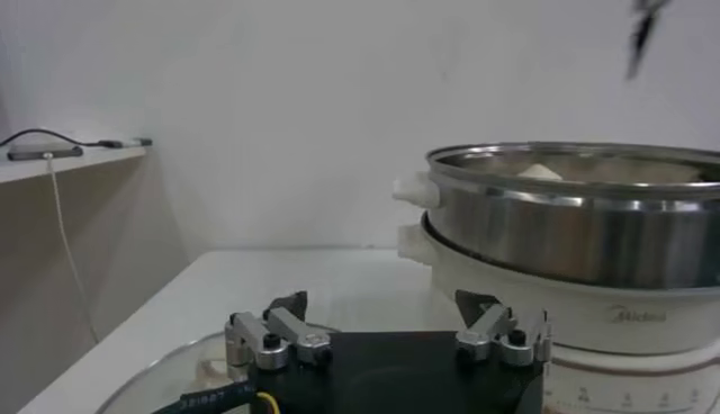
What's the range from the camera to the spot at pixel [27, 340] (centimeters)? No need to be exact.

81 centimeters

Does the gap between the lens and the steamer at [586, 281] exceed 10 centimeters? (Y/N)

Y

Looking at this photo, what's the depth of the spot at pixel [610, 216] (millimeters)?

245 millimeters

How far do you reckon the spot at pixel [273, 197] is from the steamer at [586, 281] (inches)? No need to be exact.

22 inches

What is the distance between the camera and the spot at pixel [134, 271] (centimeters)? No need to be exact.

77 centimeters

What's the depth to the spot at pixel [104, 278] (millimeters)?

771 millimeters

